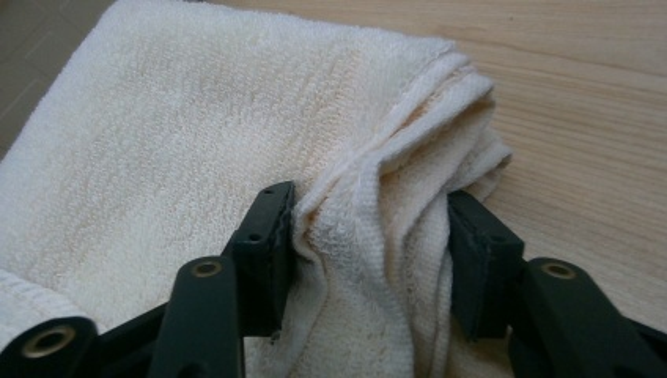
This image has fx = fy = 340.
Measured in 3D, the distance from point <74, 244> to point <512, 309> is 0.102 meters.
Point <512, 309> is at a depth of 0.069 meters.
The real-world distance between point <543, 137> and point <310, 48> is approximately 0.081 meters.
